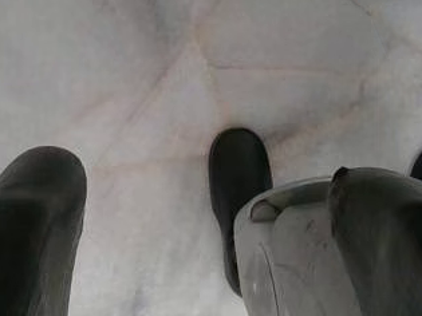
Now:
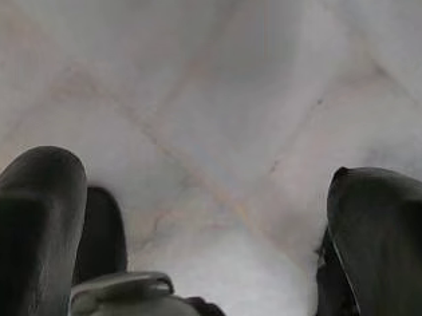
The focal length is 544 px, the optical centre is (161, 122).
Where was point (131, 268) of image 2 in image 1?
[340, 132]
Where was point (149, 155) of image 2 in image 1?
[350, 18]
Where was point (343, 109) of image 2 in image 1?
out of view
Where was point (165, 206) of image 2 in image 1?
[370, 69]
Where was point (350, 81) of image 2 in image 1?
out of view
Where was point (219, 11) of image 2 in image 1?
out of view
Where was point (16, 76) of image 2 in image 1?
out of view
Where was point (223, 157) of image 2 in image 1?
out of view
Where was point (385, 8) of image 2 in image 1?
out of view
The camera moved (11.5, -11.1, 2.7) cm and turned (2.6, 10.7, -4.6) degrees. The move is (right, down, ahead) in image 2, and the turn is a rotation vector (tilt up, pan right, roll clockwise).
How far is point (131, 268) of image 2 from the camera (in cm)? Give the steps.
Same point in image 1: (340, 132)
Lens distortion: small
Corrected for the turn = (340, 132) rotated by (-2.6, -10.7, 4.6) degrees = (231, 166)
Disparity in y = 166 − 268 = -102 px
Pixels from centre = 166 − 122 = 44 px
Depth = (focal length × move down − pixels from centre × move ahead) / disparity = (544 × (-11.1) − 44 × 2.7) / (-102) = (-6038.4 − 118.8) / (-102) = -6157.2 / (-102) = 60.4 cm
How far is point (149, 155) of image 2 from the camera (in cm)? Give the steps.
Same point in image 1: (350, 18)
Lens distortion: small
Corrected for the turn = (350, 18) rotated by (-2.6, -10.7, 4.6) degrees = (247, 58)
Disparity in x = 247 − 149 = 98 px
Pixels from centre = 247 − 161 = 86 px
Depth = (focal length × move right − pixels from centre × move ahead) / disparity = (544 × 11.5 − 86 × 2.7) / 98 = (6256 − 232.2) / 98 = 6023.8 / 98 = 61.5 cm
